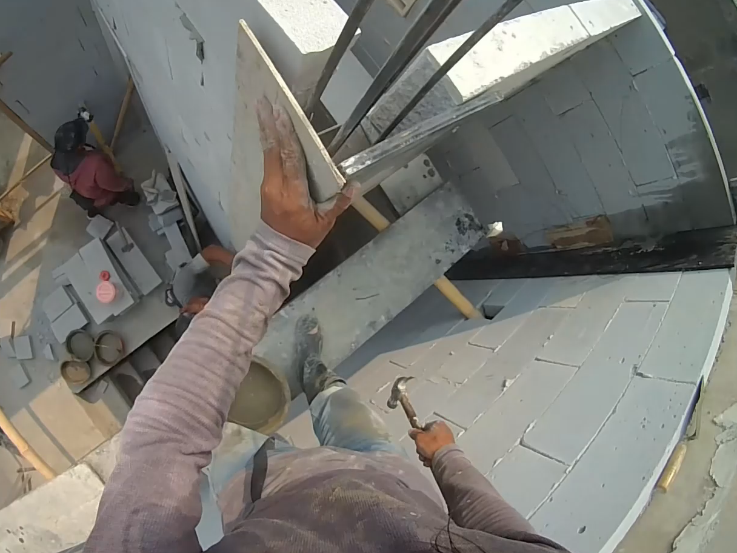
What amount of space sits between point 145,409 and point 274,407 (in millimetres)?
1006

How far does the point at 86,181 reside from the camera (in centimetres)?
169.7

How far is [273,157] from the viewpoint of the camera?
1.194ft

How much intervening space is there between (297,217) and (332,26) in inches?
7.91

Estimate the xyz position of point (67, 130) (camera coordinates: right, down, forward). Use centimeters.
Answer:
(-162.8, -82.0, 144.2)

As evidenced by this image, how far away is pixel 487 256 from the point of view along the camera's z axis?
83.14 inches

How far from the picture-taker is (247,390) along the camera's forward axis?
1.283 meters

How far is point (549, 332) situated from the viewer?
4.076ft

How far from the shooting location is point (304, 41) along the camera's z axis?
0.294 m

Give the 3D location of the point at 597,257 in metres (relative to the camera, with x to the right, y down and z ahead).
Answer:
(1.023, -0.076, 1.426)

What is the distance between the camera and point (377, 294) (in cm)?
149.1

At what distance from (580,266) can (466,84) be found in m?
1.397

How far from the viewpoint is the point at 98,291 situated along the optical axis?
2.014 meters

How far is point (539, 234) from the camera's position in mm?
1857

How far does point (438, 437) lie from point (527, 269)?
1372 millimetres

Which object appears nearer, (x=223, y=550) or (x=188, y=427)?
(x=223, y=550)

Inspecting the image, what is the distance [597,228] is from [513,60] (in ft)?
4.565

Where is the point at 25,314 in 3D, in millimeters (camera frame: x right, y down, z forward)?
(-3055, 376, 2285)

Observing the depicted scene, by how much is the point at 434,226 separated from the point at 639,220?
3.099ft

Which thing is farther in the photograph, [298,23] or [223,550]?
[298,23]
